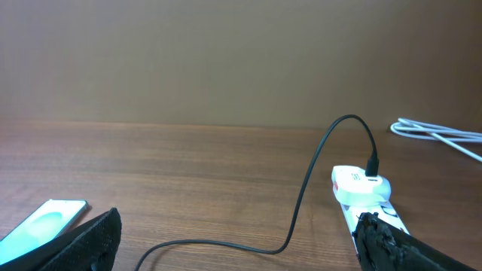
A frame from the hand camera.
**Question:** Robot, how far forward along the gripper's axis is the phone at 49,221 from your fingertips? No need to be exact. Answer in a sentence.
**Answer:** I'd say 0.18 metres.

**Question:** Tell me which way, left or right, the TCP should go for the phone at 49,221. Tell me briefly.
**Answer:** The phone at 49,221? left.

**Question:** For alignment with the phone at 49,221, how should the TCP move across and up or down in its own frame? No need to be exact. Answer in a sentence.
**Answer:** Move 0.26 metres to the left and 0.18 metres down.

